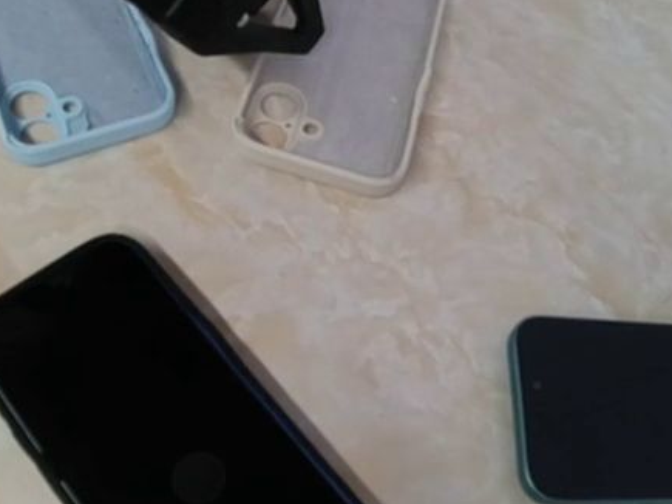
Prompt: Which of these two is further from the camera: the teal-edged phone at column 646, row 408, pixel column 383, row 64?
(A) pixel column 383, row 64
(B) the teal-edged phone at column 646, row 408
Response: (A) pixel column 383, row 64

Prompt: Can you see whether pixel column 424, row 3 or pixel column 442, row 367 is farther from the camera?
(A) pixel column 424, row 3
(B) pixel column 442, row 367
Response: (A) pixel column 424, row 3

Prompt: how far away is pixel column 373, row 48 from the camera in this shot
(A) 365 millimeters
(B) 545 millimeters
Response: (A) 365 millimeters

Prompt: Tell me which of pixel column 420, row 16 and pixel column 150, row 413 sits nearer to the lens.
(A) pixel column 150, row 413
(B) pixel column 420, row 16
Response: (A) pixel column 150, row 413

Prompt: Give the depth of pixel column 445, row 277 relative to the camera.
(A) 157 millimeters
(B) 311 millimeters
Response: (B) 311 millimeters

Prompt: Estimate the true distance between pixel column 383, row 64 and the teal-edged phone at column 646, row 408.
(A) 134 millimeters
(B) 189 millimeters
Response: (B) 189 millimeters

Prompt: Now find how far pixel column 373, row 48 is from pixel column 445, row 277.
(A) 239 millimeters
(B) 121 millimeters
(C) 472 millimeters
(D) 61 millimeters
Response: (B) 121 millimeters

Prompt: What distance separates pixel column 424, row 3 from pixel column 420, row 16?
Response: 10 millimeters

